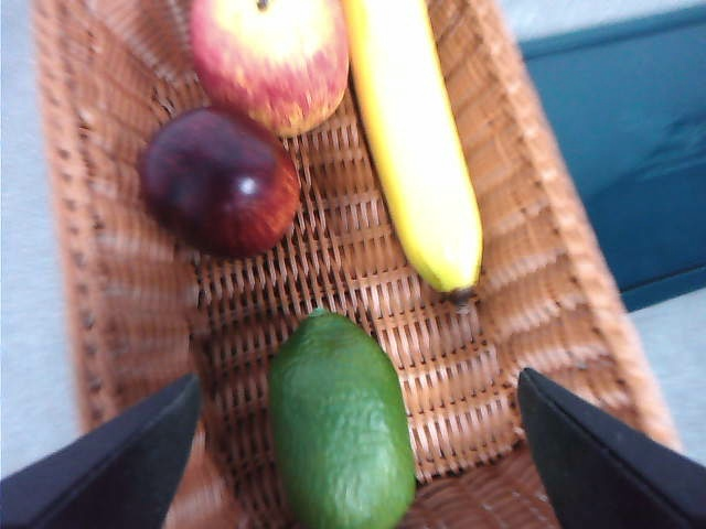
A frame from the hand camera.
Q1. Do you know how wide the dark red-purple fruit is (inches)? Format: JSON
A1. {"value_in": 2.5}

Q2. Which is closer: the dark red-purple fruit, the banana? Format: JSON
A2. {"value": "dark red-purple fruit"}

Q3. Where along the depth axis is the avocado, counting from the camera (inches)? Format: JSON
A3. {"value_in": 6.8}

